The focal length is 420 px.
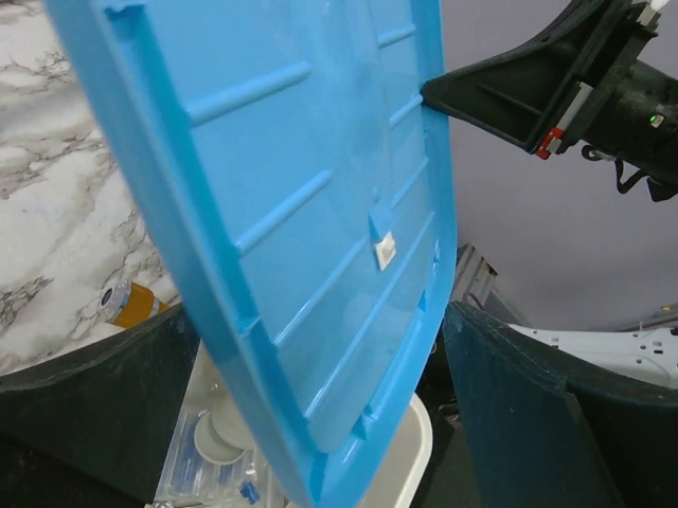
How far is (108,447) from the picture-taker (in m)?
0.09

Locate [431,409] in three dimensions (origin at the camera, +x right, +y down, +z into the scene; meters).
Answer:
(0.136, 0.227, 0.625)

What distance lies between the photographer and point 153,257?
1.622 ft

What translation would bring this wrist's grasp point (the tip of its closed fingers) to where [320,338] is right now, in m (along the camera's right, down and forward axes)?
(-0.003, 0.015, 0.029)

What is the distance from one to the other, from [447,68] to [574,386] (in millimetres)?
696

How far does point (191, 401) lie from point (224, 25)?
0.37m

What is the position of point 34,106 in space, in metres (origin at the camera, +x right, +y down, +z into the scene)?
(-0.364, -0.181, 0.485)

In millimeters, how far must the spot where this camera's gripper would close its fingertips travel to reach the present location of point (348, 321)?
54

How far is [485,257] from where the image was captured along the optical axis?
85.4 cm

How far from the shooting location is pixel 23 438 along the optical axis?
65mm

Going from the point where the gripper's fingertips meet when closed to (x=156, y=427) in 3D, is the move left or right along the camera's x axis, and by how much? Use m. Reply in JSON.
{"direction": "left", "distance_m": 0.044}

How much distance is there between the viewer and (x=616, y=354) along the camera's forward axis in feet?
1.57

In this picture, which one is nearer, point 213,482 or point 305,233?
point 305,233

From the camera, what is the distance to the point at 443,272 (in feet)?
1.06

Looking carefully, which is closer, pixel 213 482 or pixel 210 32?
pixel 210 32

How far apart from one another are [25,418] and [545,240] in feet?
2.68

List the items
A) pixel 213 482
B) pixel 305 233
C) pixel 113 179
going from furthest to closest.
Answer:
pixel 113 179 → pixel 213 482 → pixel 305 233

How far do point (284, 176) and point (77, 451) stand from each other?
0.10 metres

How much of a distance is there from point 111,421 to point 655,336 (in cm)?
55.9

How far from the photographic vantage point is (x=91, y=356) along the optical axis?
0.302ft

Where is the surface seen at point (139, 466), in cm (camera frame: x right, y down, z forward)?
(-5.0, 5.2, 10.2)

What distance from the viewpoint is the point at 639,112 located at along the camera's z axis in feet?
0.85

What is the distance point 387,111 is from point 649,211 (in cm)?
61.5

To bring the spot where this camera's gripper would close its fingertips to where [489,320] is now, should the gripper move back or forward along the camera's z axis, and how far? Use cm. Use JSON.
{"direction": "back", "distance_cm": 3.1}

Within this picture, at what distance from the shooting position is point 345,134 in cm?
18.5

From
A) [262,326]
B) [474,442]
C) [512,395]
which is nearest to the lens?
[512,395]

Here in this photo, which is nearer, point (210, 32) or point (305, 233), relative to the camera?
point (210, 32)
